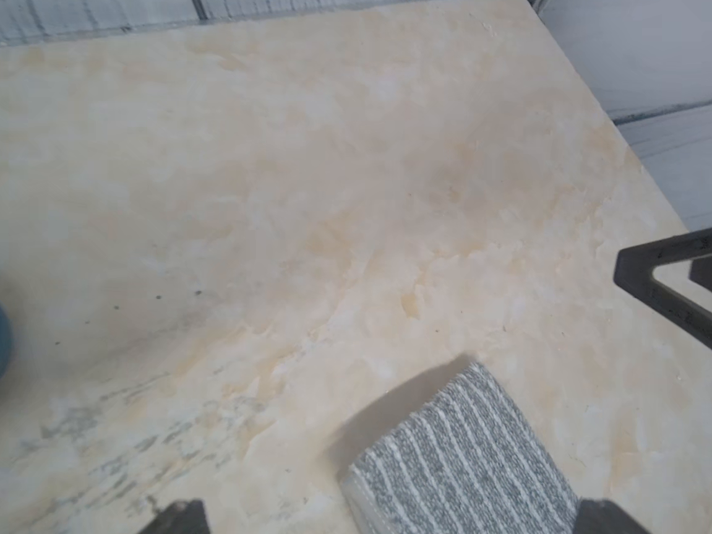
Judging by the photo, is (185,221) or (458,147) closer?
(185,221)

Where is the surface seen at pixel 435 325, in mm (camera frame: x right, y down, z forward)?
(60, 41, 309)

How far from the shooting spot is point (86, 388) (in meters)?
0.232

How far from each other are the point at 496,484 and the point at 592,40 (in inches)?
19.73

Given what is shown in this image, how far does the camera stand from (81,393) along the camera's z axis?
9.08 inches

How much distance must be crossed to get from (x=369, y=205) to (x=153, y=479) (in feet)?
0.720

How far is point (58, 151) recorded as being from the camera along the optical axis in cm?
27.6

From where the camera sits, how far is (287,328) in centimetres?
27.6

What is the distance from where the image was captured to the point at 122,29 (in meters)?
0.343

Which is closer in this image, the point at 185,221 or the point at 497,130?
the point at 185,221

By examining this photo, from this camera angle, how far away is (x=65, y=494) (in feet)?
0.699

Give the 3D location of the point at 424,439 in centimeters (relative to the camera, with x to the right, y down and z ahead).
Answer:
(4.4, 10.4, 26.7)

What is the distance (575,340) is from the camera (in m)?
0.342

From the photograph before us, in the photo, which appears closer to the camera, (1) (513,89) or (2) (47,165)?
(2) (47,165)

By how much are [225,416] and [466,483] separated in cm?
15.7

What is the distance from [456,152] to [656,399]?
264 millimetres

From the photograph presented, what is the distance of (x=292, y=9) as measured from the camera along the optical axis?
16.22 inches

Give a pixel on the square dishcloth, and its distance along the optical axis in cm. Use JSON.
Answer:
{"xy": [464, 499], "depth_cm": 26.3}
